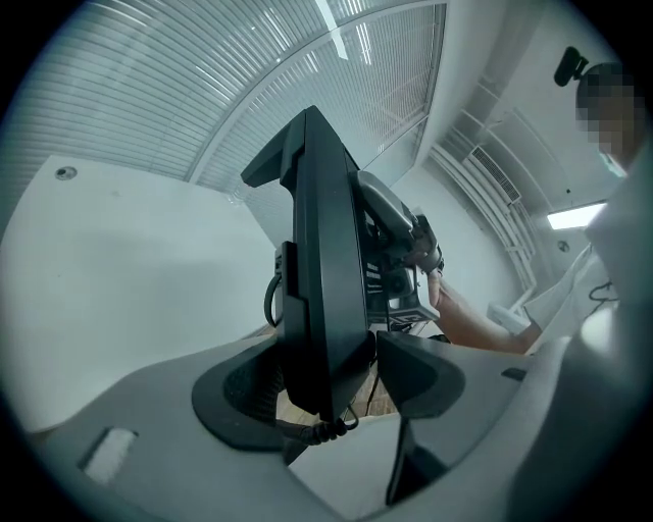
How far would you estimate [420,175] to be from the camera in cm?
206.3

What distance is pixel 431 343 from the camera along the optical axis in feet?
0.26

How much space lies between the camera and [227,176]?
1.820 ft

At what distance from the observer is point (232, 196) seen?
610 millimetres

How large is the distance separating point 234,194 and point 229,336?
2.066ft

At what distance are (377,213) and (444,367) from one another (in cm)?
12.4

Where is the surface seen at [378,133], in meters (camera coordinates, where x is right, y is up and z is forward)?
(0.376, 0.957, 0.930)

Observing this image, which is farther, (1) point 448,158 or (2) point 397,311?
(1) point 448,158

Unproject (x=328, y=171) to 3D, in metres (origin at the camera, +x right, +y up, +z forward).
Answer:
(0.000, 0.067, 0.107)

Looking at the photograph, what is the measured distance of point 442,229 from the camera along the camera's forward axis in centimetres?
198.4

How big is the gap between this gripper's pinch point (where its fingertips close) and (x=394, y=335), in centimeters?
4.1

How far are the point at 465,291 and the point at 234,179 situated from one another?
297.2cm

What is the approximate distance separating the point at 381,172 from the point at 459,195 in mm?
1623

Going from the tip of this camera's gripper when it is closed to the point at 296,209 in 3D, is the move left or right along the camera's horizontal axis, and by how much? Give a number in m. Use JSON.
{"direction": "left", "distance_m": 0.028}

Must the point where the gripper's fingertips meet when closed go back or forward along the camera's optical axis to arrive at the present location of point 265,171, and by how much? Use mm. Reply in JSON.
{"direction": "forward", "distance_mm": 28}

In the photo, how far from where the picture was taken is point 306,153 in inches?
3.91

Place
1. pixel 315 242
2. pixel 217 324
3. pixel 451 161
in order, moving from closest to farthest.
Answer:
1. pixel 315 242
2. pixel 217 324
3. pixel 451 161

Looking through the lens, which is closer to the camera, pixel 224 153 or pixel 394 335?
pixel 394 335

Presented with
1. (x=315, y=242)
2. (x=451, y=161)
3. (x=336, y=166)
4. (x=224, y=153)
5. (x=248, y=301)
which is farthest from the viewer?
(x=451, y=161)

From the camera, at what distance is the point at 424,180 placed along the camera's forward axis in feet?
6.74

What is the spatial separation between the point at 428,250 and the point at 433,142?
2558 mm

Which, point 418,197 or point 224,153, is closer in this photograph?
point 224,153

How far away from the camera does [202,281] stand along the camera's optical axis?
287 millimetres

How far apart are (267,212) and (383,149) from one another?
44.68 inches

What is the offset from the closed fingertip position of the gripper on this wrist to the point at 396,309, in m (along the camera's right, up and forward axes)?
(0.066, 0.000, 0.044)

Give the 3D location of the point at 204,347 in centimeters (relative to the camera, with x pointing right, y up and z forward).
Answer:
(-21.6, -15.3, 20.6)

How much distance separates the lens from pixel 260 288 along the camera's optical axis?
0.41m
